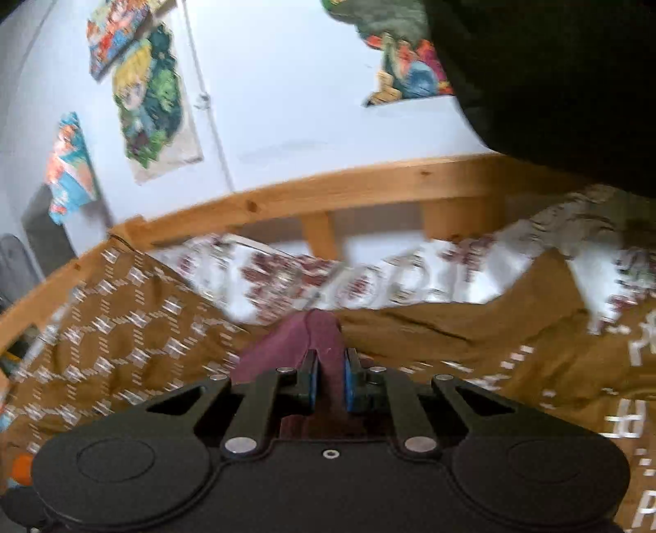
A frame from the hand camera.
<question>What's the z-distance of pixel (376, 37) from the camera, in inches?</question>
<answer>Roughly 13.6 inches from the viewpoint.</answer>
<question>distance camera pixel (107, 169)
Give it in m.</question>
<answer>Roughly 0.665 metres from the viewpoint.</answer>
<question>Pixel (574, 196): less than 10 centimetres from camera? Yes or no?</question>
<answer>No</answer>
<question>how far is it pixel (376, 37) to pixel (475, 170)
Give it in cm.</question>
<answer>I'd say 25.2 centimetres.</answer>
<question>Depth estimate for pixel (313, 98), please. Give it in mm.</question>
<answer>The depth is 431 millimetres.</answer>
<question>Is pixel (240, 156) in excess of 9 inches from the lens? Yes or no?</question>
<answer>Yes</answer>
